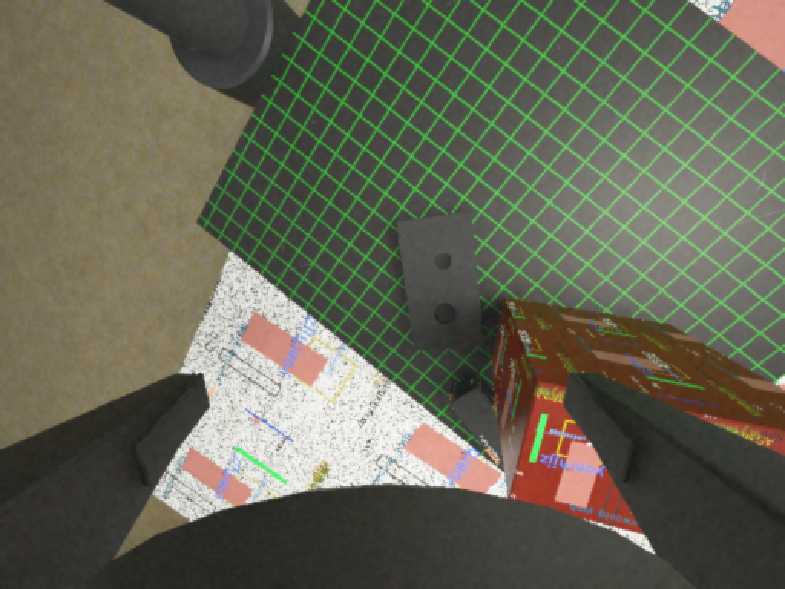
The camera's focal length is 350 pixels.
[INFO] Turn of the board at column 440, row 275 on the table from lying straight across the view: 82 deg
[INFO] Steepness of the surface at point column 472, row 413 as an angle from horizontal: 0 deg
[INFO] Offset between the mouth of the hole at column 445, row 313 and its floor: 0.008 m
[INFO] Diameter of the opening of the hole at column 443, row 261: 0.013 m
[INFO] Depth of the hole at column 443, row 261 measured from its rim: 0.007 m
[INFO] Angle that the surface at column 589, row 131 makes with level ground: 0 deg
